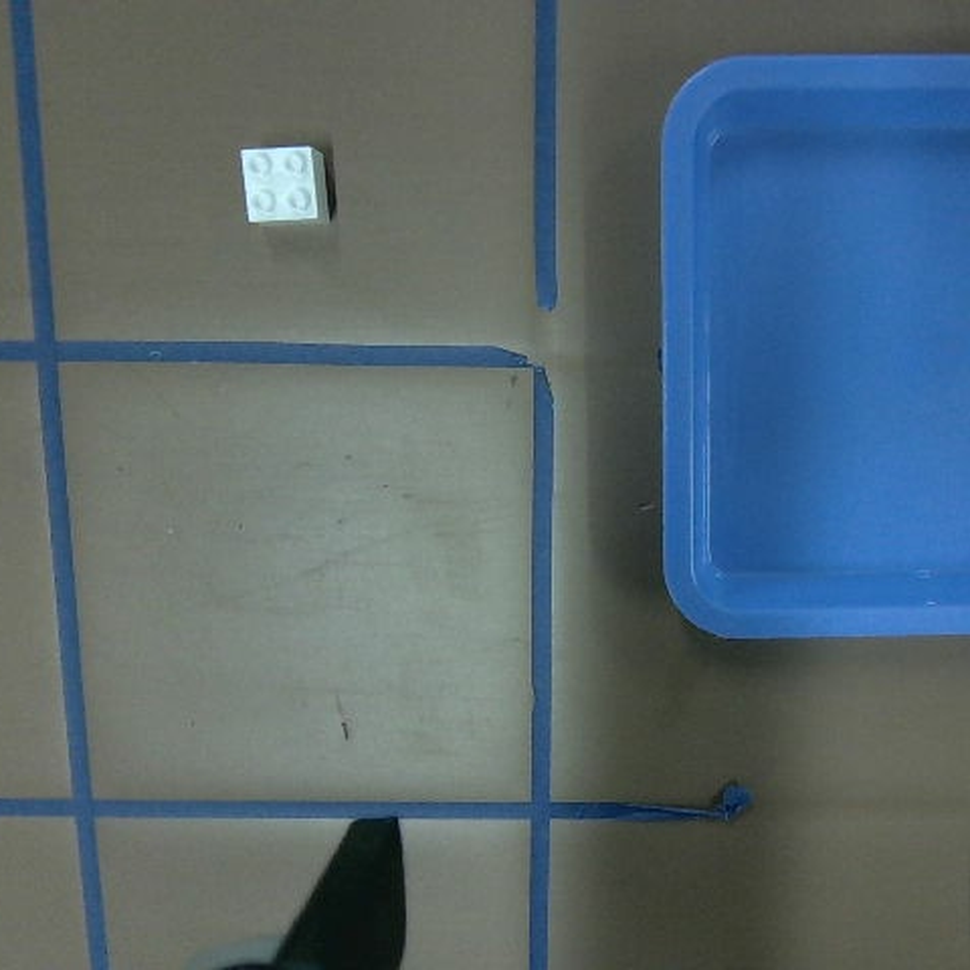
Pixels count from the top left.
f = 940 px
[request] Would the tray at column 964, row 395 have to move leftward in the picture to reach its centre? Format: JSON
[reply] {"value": "yes"}
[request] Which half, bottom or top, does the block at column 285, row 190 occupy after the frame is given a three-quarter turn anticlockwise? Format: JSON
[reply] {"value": "top"}
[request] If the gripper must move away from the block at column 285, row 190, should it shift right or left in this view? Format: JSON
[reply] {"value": "right"}
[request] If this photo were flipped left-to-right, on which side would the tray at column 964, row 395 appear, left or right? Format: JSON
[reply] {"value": "left"}
